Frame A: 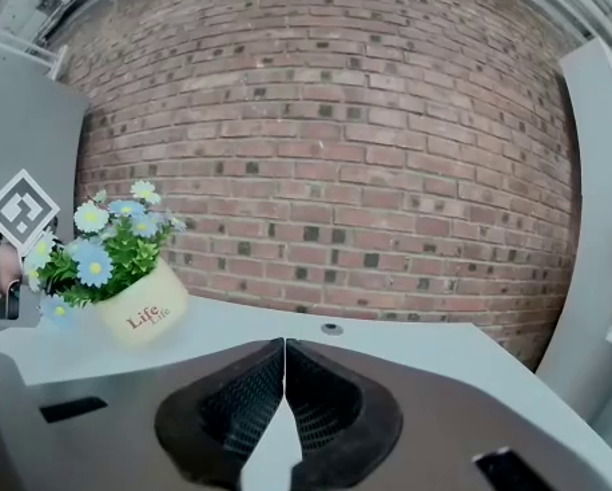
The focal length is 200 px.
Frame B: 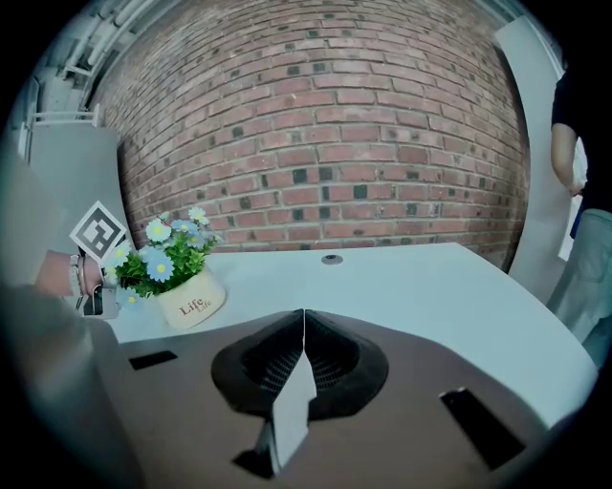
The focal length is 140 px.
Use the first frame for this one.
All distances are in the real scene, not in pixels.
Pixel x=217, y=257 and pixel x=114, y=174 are five hundred forty-nine millimetres apart.
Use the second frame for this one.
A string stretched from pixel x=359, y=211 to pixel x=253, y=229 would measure three hundred fifty-four millimetres.
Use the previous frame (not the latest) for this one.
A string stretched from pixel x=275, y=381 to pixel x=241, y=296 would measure five hundred forty-three millimetres.
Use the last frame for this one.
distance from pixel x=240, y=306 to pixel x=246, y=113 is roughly five hundred thirty-six millimetres
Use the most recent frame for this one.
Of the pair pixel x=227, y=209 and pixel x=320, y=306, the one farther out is pixel x=227, y=209.
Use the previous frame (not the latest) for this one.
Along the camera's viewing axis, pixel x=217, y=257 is five hundred eighty-three millimetres out.
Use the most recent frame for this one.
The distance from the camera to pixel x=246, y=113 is three hundred forty-two millimetres.
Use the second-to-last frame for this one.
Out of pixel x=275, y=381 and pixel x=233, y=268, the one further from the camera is pixel x=233, y=268.
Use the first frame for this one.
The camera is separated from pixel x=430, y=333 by four hundred ninety-eight millimetres.
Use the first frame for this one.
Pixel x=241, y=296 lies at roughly five hundred ninety-seven millimetres from the camera.
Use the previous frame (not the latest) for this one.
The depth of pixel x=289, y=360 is ninety-eight millimetres.
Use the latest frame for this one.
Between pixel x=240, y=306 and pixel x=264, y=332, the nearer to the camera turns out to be pixel x=264, y=332.
